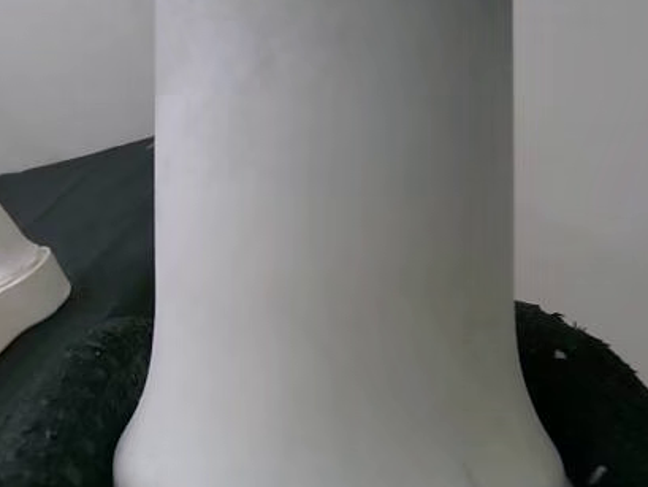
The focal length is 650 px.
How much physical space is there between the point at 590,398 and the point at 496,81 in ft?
0.110

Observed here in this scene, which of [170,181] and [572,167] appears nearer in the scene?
[170,181]

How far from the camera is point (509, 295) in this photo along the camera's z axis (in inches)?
2.61

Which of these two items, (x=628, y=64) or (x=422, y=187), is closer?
(x=422, y=187)

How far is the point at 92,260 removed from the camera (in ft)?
1.423

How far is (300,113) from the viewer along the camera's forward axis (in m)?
0.057

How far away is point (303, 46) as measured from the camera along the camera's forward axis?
5.7 centimetres

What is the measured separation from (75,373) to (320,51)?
4.3 centimetres

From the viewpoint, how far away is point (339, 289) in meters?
0.057

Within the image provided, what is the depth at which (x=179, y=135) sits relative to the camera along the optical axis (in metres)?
0.062

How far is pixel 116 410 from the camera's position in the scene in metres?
0.067

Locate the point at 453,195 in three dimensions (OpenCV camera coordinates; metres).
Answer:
(0.012, -0.004, 0.060)

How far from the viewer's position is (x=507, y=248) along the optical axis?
0.213ft

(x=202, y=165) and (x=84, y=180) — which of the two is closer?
(x=202, y=165)

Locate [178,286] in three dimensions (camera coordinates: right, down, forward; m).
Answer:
(-0.014, 0.004, 0.062)

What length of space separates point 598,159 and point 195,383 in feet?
1.641

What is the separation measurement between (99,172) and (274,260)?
610mm

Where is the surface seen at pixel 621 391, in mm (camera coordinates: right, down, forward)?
(31, 15, 69)

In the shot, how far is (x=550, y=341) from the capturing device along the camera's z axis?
0.252 ft

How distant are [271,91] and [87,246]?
43.7cm
